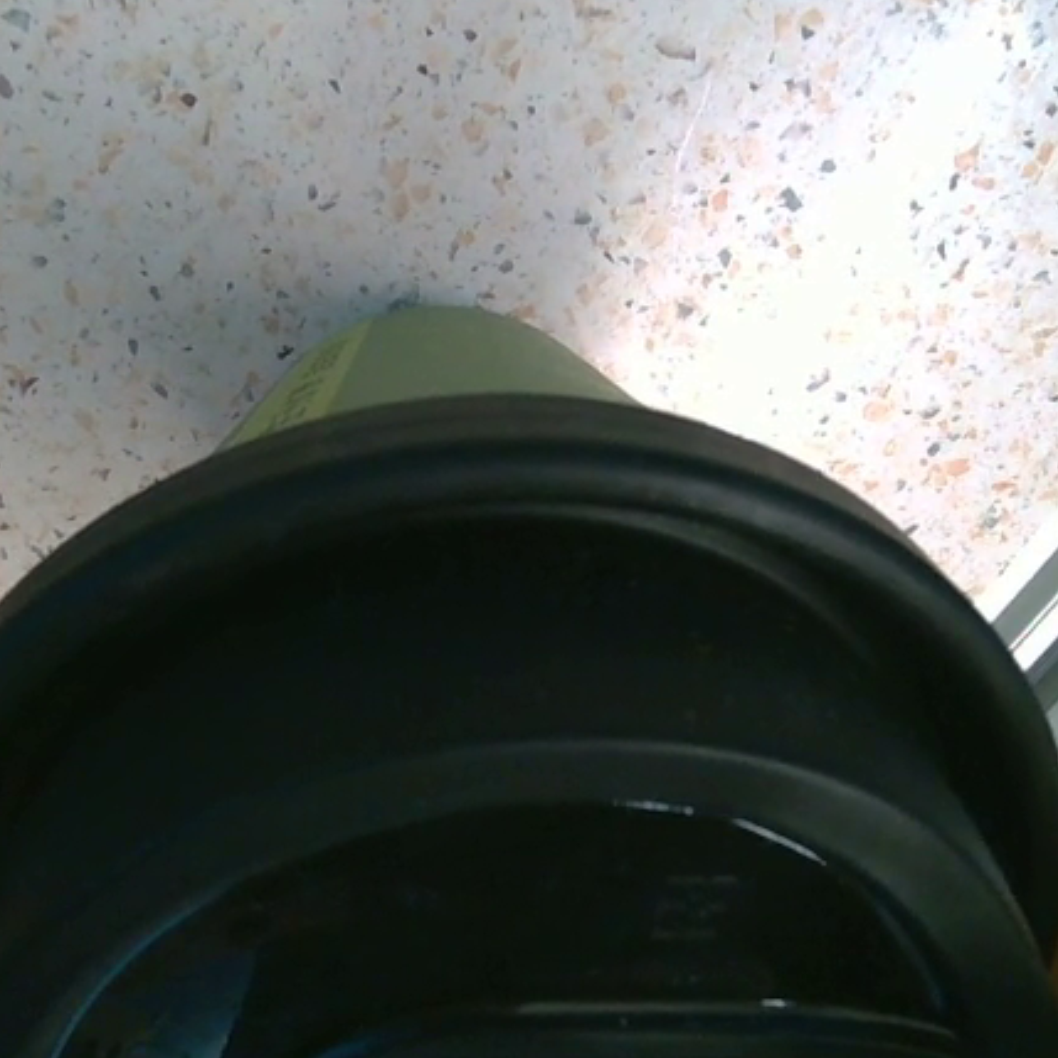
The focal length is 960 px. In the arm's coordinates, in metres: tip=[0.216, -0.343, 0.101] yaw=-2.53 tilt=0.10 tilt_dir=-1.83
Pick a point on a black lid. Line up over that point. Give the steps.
Black lid: at (457, 669)
Spot straight below the gripper: (458, 517)
Offset right in the picture ≈ -0.004 m
Offset up in the picture ≈ 0.039 m (measured in the arm's xy plane; from this camera angle, the point appears below the landing spot)
Picture right, in the arm's axes = (cos(yaw), sin(yaw)) = (cos(-2.53), sin(-2.53)) = (-0.819, -0.574)
Picture up, in the arm's axes = (-sin(yaw), cos(yaw)) = (0.574, -0.819)
Move = offset right × picture right + offset up × picture up = -0.004 × (-0.819, -0.574) + 0.039 × (0.574, -0.819) = (0.026, -0.030) m
Goal = tip + move = (0.216, -0.343) + (0.026, -0.030) = (0.242, -0.373) m
Distance to move = √(0.026² + (-0.030)²) = 0.040 m
Lined up before moving (within 0.02 m)? 0.040 ≥ 0.02, so no
